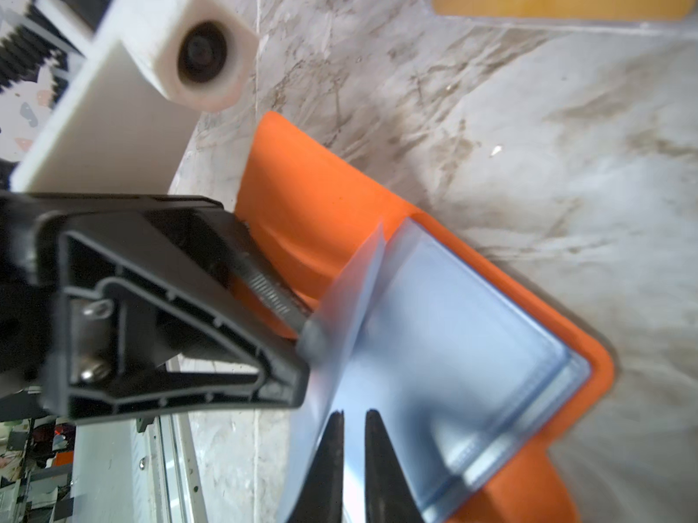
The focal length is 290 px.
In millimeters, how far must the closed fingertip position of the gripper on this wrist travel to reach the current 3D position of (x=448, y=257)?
61

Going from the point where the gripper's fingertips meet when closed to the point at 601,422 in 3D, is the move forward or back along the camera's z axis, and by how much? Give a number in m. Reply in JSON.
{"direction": "back", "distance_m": 0.024}

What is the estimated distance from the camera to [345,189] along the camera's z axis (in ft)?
0.421

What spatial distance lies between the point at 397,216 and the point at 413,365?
0.054 m

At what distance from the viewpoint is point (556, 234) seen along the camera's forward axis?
8.4 centimetres

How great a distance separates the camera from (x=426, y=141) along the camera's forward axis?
122 millimetres

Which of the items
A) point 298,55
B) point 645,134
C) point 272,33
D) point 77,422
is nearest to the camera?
point 645,134

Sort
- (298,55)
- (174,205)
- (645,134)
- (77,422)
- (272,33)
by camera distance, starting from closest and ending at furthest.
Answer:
(645,134), (77,422), (174,205), (298,55), (272,33)

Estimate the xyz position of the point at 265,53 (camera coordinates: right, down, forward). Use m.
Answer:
(-0.072, -0.171, 0.257)

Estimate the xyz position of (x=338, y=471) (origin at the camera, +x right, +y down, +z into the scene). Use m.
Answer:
(-0.002, 0.047, 0.070)

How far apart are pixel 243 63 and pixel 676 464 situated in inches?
6.16

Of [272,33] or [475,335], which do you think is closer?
[475,335]

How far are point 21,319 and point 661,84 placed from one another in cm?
18.5

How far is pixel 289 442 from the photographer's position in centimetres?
15.3

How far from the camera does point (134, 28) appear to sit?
8.1 cm

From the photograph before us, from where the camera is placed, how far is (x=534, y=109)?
0.306 feet

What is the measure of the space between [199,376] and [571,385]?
0.112m

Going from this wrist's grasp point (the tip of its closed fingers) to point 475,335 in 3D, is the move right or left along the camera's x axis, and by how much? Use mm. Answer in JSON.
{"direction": "right", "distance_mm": 38}

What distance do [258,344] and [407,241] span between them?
0.207 ft

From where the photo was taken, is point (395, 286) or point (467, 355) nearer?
point (467, 355)

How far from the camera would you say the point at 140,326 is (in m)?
0.101

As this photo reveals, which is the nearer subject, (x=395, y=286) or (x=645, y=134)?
(x=645, y=134)

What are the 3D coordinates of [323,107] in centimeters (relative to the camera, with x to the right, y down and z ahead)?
(-1.5, -8.9, 18.0)

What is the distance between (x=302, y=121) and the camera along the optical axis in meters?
0.195

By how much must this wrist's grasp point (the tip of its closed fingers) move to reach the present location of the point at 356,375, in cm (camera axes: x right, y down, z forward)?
(0.2, -0.7, 2.4)

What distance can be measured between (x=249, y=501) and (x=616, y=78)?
23.8 cm

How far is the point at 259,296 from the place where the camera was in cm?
11.8
